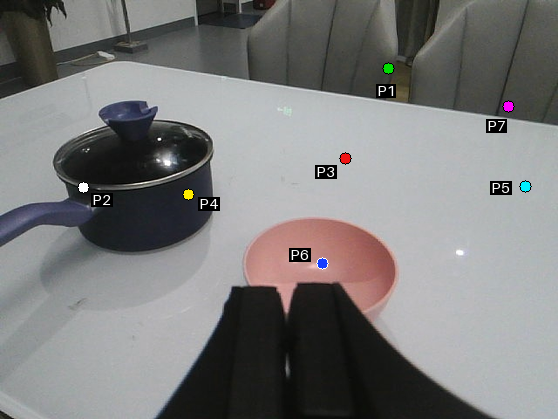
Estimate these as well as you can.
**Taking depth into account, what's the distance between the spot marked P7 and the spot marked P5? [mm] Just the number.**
693

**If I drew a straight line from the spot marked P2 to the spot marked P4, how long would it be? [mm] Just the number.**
101

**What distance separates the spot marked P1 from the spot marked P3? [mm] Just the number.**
657

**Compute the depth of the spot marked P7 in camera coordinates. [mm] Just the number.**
1184

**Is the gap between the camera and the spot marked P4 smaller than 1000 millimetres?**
Yes.

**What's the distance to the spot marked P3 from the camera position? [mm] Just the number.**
673

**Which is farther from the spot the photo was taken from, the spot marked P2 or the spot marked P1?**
spot marked P1

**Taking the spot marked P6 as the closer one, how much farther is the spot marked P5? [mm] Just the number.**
162

